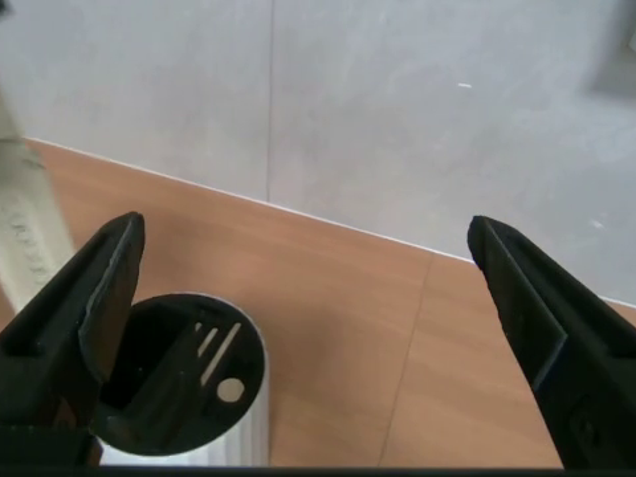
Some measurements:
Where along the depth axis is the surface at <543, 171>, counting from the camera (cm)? About 59.1 centimetres.
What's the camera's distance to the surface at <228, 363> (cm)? Looks like 31.5 centimetres.
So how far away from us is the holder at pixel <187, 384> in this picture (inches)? That's 11.3 inches.
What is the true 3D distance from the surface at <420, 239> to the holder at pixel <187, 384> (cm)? The distance is about 51.2 centimetres.
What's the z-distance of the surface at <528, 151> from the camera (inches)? The camera is 23.0 inches from the surface at <528, 151>.
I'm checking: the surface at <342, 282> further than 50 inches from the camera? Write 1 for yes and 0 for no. 0
